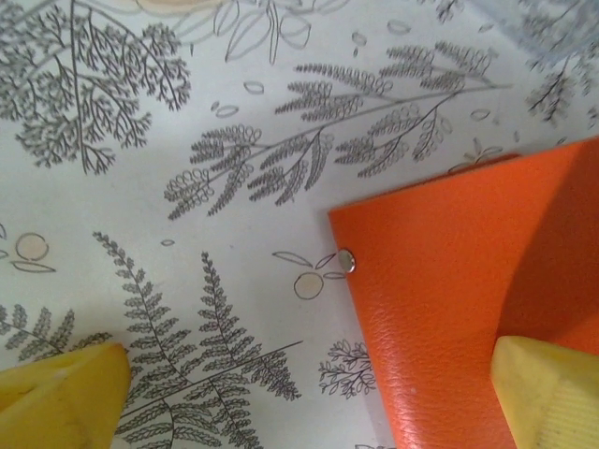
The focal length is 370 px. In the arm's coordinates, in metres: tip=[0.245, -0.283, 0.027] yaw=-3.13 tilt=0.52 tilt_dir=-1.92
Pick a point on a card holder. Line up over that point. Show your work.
Card holder: at (471, 257)
Going straight down, the gripper lands at: (301, 345)
Gap right in the picture ≈ 0.040 m
Gap up in the picture ≈ 0.026 m
Picture right, in the arm's axes = (cos(yaw), sin(yaw)) = (cos(-3.13), sin(-3.13)) = (-1.000, -0.012)
Picture up, in the arm's axes = (-sin(yaw), cos(yaw)) = (0.012, -1.000)
Move = gap right × picture right + gap up × picture up = 0.040 × (-1.000, -0.012) + 0.026 × (0.012, -1.000) = (-0.040, -0.026) m
Goal = tip + move = (0.245, -0.283) + (-0.040, -0.026) = (0.205, -0.309) m
Distance to move = √((-0.040)² + (-0.026)²) = 0.048 m
Lined up to begin with (within 0.02 m)? 0.048 ≥ 0.02, so no
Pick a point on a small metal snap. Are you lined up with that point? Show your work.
Small metal snap: at (346, 257)
Going straight down, the gripper lands at: (301, 345)
Gap right in the picture ≈ 0.010 m
Gap up in the picture ≈ 0.026 m
Picture right, in the arm's axes = (cos(yaw), sin(yaw)) = (cos(-3.13), sin(-3.13)) = (-1.000, -0.012)
Picture up, in the arm's axes = (-sin(yaw), cos(yaw)) = (0.012, -1.000)
Move = gap right × picture right + gap up × picture up = 0.010 × (-1.000, -0.012) + 0.026 × (0.012, -1.000) = (-0.010, -0.026) m
Goal = tip + move = (0.245, -0.283) + (-0.010, -0.026) = (0.235, -0.309) m
Distance to move = √((-0.010)² + (-0.026)²) = 0.028 m
Lined up (within 0.02 m)? 0.028 ≥ 0.02, so no
